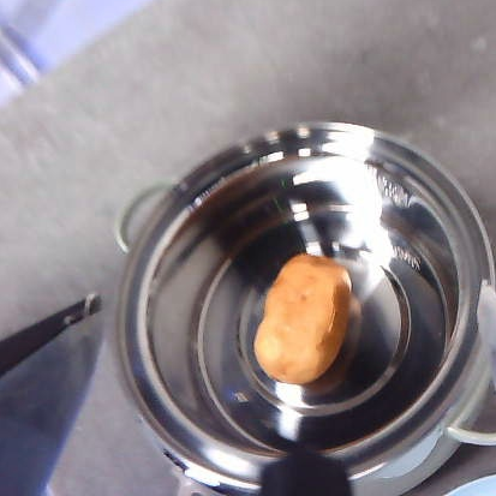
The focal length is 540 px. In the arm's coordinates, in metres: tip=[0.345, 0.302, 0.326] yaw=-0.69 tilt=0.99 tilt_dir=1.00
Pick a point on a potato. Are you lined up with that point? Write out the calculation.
Potato: at (305, 317)
Where the gripper would land if it went straight down: (357, 454)
Offset right in the picture ≈ -0.031 m
Offset up in the picture ≈ 0.087 m
Picture right, in the arm's axes = (cos(yaw), sin(yaw)) = (cos(-0.69), sin(-0.69)) = (0.771, -0.637)
Picture up, in the arm's axes = (-sin(yaw), cos(yaw)) = (0.637, 0.771)
Move = offset right · picture right + offset up · picture up = -0.031 · (0.771, -0.637) + 0.087 · (0.637, 0.771) = (0.032, 0.087) m
Goal = tip + move = (0.345, 0.302) + (0.032, 0.087) = (0.377, 0.389) m
Distance to move = √(0.032² + 0.087²) = 0.093 m
Lined up (within 0.02 m)? 0.093 ≥ 0.02, so no
